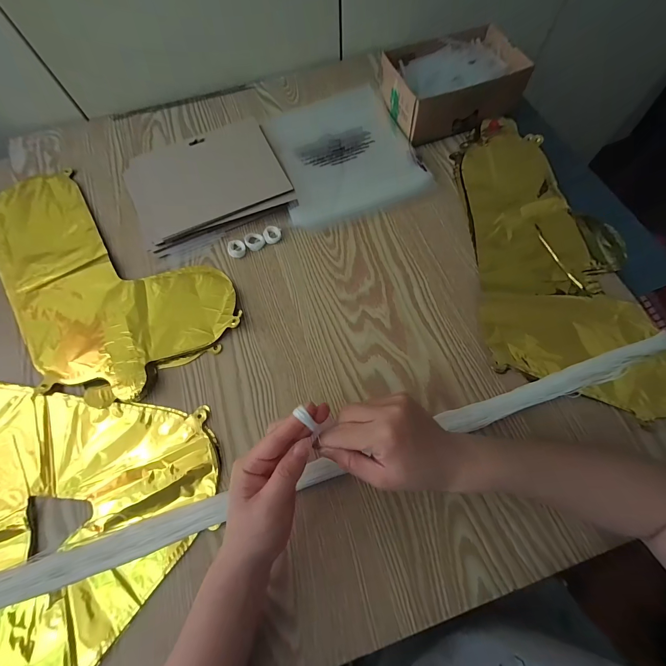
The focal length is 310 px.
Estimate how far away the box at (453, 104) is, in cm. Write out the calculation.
Opposite edges: (385, 104), (532, 60)
Actual size ≈ 23.0 cm
Apparent size = √((532 - 385)² + (104 - 60)²) = 153 px
Distance from the camera = focal length × actual size / apparent size = 310 × 23.0 / 153 = 46.6 cm
